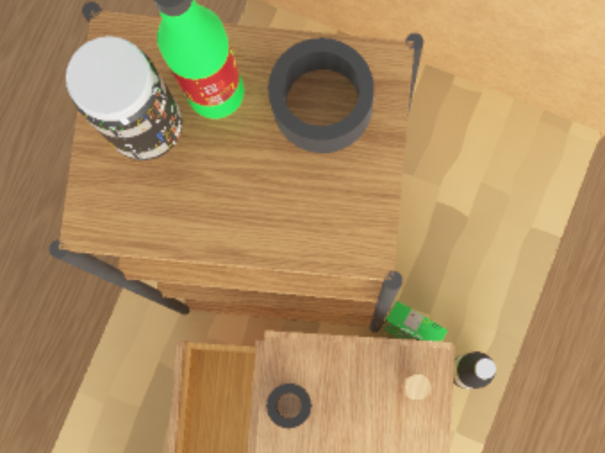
So which is further, the jar at <124, 98> or the bottle at <473, 370>?
the bottle

Camera-to-pixel <527, 402> range? A rough figure will do.
2.2 meters

Tell me how far into the scene pixel <377, 407> sits, measured from the camera. A rough figure will do.
1.1 meters

Based on this photo, what's the distance between the jar at <124, 98> and pixel <97, 330>? A rough figure will do.
1.6 meters

For pixel <413, 56> and pixel <97, 330>, whose distance to the camera is larger?
pixel <97, 330>

Depth of pixel <406, 13> from the viewer? A rough figure will do.
1.5 meters

